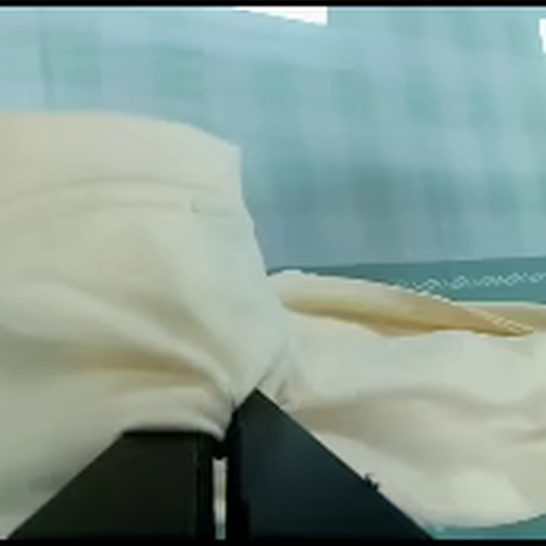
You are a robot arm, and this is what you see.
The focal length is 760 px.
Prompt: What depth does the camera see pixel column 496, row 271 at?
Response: 64.4 centimetres

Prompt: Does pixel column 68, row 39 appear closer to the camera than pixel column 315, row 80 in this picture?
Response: yes

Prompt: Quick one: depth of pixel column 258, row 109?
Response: 54.1 centimetres

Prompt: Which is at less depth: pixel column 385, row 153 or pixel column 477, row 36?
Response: pixel column 385, row 153

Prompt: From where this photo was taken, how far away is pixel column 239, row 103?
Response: 53.2 centimetres

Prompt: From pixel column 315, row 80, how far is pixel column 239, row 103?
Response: 7.6 centimetres

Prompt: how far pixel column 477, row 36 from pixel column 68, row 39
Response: 39.9 centimetres

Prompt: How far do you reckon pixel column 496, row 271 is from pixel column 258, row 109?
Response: 24.9 centimetres

